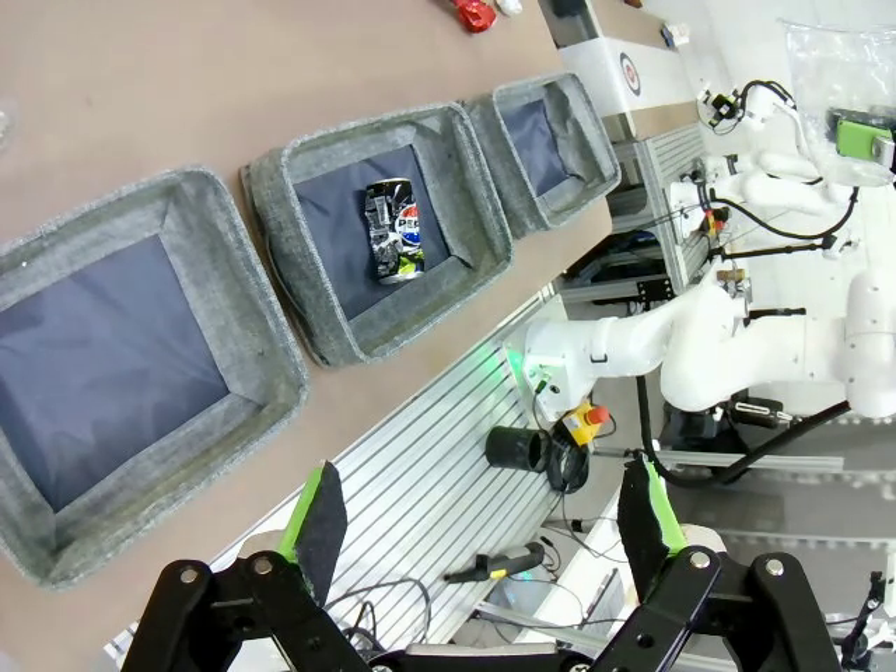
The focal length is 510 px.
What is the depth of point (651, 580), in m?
0.099
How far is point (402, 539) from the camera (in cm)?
76.7
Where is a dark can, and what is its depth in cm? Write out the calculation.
Position in the image: (389, 206)
Edge pixels: (385, 181), (404, 280)
Size in pixels = √((404 − 385)² + (280 − 181)²) = 101 px
True size ≈ 11.1 cm
Depth = focal length × true size / size in pixels = 510 × 11.1 / 101 = 56.0 cm
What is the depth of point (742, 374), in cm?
71.9
